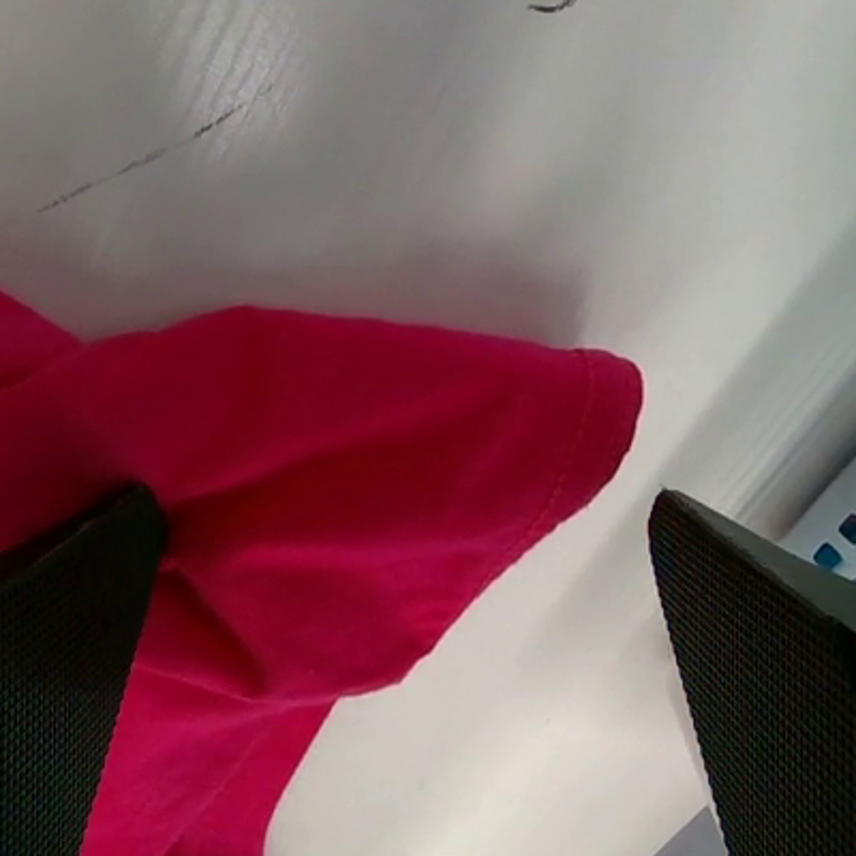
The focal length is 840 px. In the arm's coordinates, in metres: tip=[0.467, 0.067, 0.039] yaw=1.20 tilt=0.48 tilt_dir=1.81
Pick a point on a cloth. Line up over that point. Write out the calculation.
Cloth: at (352, 474)
Where the gripper would land: (398, 500)
Gap right in the picture ≈ -0.009 m
Gap up in the picture ≈ 0.008 m
Picture right, in the arm's axes = (cos(yaw), sin(yaw)) = (cos(1.20), sin(1.20)) = (0.362, 0.932)
Picture up, in the arm's axes = (-sin(yaw), cos(yaw)) = (-0.932, 0.362)
Move = gap right × picture right + gap up × picture up = -0.009 × (0.362, 0.932) + 0.008 × (-0.932, 0.362) = (-0.011, -0.005) m
New position = tip + move = (0.467, 0.067) + (-0.011, -0.005) = (0.456, 0.062) m
Distance to move = √((-0.011)² + (-0.005)²) = 0.012 m
Lined up before the move (within 0.02 m)? 0.012 < 0.02, so yes
